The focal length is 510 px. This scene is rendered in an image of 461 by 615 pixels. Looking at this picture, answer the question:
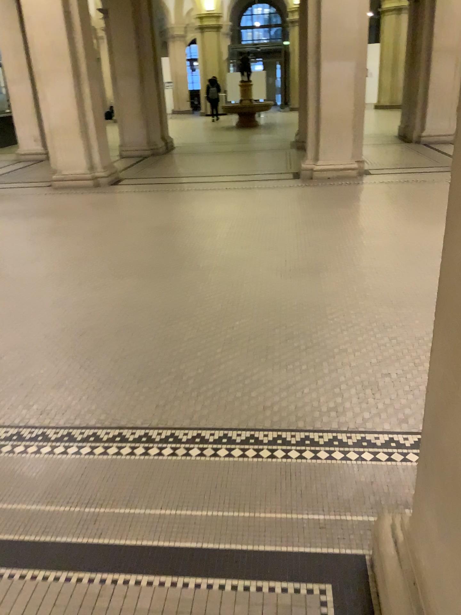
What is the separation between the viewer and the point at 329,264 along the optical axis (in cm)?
441

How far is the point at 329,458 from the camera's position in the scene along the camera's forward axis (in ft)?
7.16

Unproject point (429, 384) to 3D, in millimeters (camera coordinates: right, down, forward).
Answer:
(550, 230, 1404)

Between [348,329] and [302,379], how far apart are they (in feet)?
2.26

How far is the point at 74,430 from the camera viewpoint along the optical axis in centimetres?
245

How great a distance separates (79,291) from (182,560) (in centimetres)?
283

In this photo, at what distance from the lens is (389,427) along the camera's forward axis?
2.33m

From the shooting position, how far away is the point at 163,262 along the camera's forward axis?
4.70m

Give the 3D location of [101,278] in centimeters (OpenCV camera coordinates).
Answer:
(-111, -19, 441)

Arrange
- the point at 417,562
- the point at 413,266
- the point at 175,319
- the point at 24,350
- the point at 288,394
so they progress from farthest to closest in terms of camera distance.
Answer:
the point at 413,266
the point at 175,319
the point at 24,350
the point at 288,394
the point at 417,562

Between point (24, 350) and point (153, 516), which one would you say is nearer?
point (153, 516)

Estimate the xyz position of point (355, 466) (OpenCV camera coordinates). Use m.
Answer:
(0.52, 0.69, 2.13)

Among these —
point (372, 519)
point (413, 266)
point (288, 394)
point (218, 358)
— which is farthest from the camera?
point (413, 266)

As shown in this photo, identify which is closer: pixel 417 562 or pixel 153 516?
pixel 417 562

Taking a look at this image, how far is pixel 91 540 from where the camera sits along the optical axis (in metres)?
1.85

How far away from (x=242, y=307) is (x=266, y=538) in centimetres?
205

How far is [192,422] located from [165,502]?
51cm

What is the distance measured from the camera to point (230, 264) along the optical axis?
4.53 m

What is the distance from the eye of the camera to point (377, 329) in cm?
328

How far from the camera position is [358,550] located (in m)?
1.76

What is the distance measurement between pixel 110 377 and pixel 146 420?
0.50 meters

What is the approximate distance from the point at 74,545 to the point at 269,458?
84 cm

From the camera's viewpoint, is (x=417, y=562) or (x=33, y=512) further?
(x=33, y=512)
